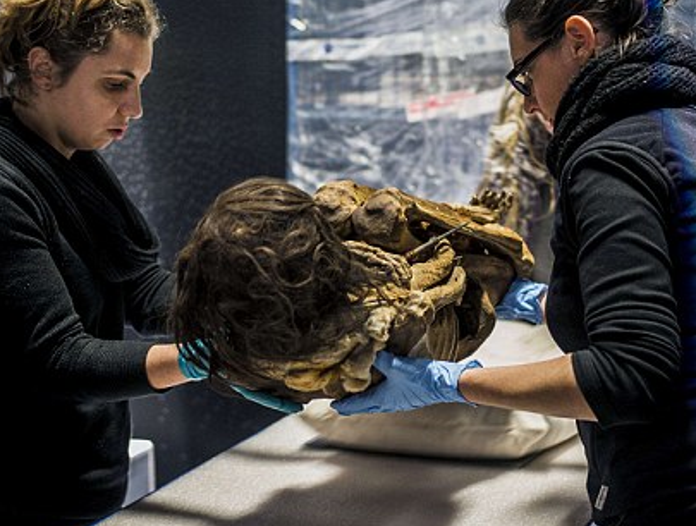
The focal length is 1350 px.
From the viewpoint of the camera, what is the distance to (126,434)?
2.15 meters

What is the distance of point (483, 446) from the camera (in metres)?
2.32

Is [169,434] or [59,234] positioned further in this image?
[169,434]

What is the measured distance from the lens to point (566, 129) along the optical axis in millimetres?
1658

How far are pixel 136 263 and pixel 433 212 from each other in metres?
0.49

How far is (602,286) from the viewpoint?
148 centimetres

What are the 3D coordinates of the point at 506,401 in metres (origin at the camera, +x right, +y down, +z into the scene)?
(0.19, 0.17, 1.64)

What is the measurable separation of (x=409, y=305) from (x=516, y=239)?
17.6 inches

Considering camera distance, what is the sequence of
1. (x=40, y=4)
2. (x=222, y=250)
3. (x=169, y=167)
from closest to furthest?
1. (x=222, y=250)
2. (x=40, y=4)
3. (x=169, y=167)

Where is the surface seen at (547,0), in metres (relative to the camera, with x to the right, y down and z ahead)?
(0.25, -0.33, 1.69)

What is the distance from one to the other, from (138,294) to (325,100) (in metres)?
2.09

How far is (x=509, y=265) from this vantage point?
2.30 m

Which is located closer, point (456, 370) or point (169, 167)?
point (456, 370)

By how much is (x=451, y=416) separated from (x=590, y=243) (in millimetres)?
885

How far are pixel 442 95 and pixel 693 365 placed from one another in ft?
8.63

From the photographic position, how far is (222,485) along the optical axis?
2.21 meters

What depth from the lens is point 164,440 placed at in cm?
406

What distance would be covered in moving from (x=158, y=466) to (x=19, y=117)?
214 cm

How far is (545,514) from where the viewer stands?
6.69 feet

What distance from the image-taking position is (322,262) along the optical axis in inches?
67.8

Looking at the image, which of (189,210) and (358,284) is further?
(189,210)

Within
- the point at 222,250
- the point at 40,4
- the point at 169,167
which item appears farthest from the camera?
the point at 169,167

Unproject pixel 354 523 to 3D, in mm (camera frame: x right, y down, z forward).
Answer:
(10, 391, 2021)
